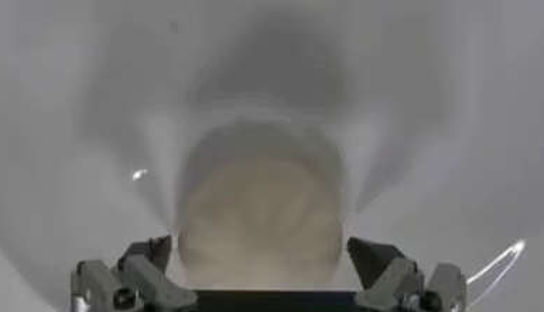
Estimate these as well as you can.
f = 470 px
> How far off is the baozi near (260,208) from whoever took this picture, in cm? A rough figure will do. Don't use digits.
Twenty-four centimetres.
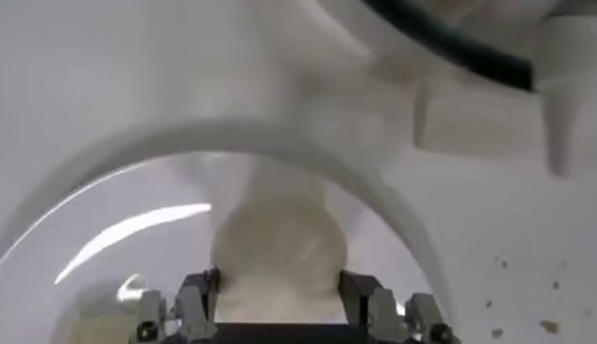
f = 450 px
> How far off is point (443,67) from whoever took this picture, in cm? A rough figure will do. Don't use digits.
Eighteen centimetres.
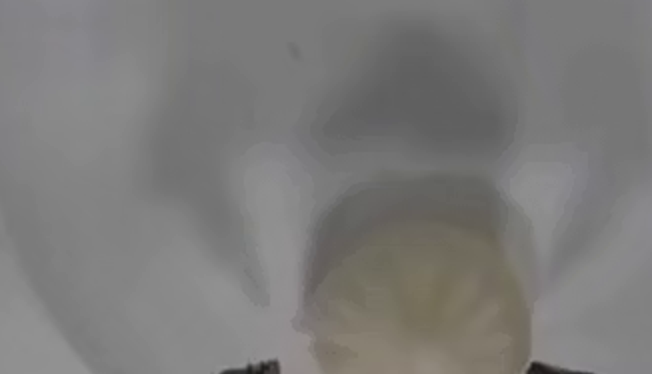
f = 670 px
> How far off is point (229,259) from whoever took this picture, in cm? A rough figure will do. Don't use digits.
Twenty-five centimetres.
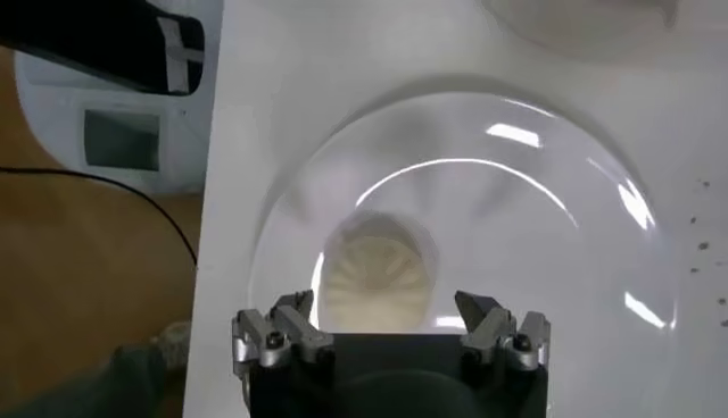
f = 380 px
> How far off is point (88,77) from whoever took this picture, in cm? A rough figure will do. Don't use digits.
Eighty centimetres.
